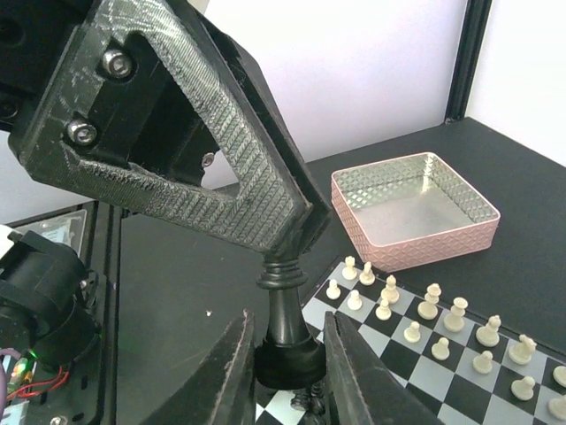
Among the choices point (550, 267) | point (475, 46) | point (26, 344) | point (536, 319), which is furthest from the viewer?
point (475, 46)

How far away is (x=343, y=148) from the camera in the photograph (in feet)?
2.459

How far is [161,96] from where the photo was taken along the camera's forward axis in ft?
0.338

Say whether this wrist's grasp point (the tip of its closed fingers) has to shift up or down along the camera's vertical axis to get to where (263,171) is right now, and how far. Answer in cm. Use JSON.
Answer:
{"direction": "up", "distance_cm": 4.3}

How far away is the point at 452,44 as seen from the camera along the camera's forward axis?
27.00 inches

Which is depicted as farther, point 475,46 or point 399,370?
point 475,46

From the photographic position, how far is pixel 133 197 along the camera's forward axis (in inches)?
3.60

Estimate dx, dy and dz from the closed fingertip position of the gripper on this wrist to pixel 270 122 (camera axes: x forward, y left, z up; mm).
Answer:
(7, 6, 60)

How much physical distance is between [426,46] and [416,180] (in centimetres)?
29.5

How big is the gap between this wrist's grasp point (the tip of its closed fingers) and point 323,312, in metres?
0.302

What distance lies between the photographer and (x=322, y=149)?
0.733m

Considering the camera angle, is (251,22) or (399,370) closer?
(399,370)

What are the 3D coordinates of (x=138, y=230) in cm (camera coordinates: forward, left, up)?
(55.7, 22.8, -2.8)

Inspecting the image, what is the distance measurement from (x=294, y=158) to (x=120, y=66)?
0.052 metres

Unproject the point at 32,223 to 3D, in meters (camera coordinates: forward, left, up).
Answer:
(0.598, 0.432, -0.018)

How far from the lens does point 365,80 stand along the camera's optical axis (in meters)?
0.670

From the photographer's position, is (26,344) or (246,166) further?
(26,344)

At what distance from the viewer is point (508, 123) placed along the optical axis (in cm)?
66.1

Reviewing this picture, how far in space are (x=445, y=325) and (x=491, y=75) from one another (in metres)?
0.553

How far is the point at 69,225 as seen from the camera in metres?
0.579

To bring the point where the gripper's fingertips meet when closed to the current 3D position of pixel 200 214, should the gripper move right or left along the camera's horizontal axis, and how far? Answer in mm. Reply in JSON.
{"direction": "left", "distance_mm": 22}

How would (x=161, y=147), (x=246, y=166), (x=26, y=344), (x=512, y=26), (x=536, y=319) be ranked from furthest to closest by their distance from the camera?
(x=512, y=26), (x=536, y=319), (x=26, y=344), (x=161, y=147), (x=246, y=166)

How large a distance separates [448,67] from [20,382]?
2.840 ft

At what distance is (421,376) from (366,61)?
54.8 centimetres

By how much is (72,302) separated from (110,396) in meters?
0.104

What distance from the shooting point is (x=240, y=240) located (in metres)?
0.083

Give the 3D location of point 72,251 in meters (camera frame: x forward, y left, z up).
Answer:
(0.346, 0.209, -0.039)
